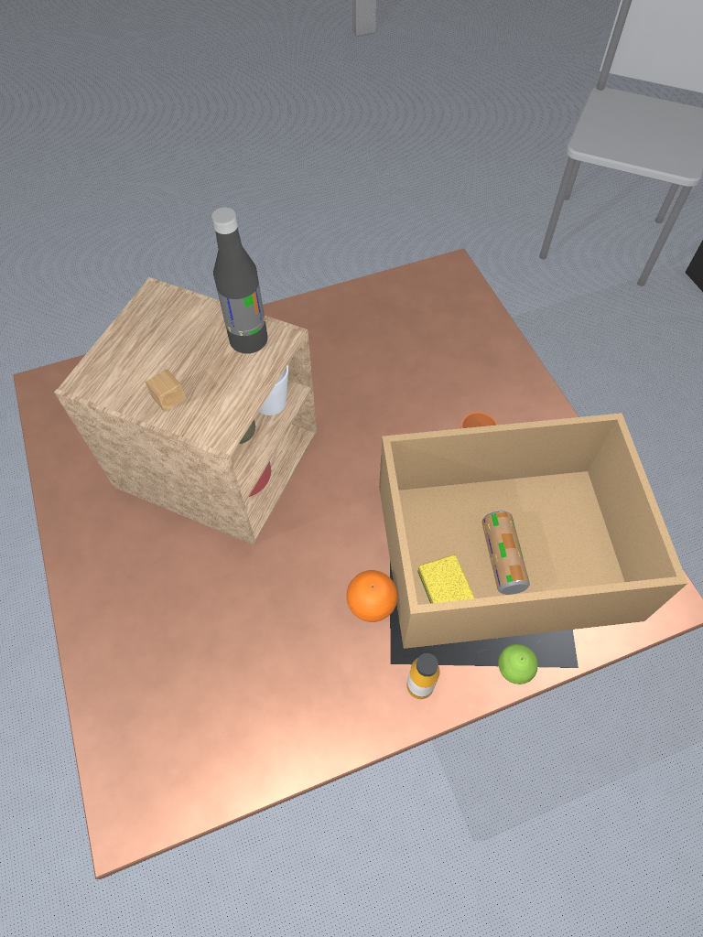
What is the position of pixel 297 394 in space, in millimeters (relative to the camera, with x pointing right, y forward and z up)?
(-93, 1175, 128)

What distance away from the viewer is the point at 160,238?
2716mm

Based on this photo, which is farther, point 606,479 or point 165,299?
point 606,479

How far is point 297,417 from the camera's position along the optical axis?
4.212 ft

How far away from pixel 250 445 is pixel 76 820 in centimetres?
115.6

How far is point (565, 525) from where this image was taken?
3.943 ft

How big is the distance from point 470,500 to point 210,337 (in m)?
0.536

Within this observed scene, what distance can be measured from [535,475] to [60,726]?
137.7cm

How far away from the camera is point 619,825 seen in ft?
5.379

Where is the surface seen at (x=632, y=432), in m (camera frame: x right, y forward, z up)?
(0.919, 2.224, 0.118)

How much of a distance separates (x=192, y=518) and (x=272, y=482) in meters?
0.156

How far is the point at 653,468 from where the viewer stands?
84.73 inches

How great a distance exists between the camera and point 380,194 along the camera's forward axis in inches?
112.03

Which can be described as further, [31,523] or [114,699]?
[31,523]

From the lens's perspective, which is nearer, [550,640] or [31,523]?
[550,640]

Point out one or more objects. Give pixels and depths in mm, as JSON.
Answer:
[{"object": "bottle", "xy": [238, 286], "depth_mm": 924}]

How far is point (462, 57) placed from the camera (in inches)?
133.07

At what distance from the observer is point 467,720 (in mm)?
1038
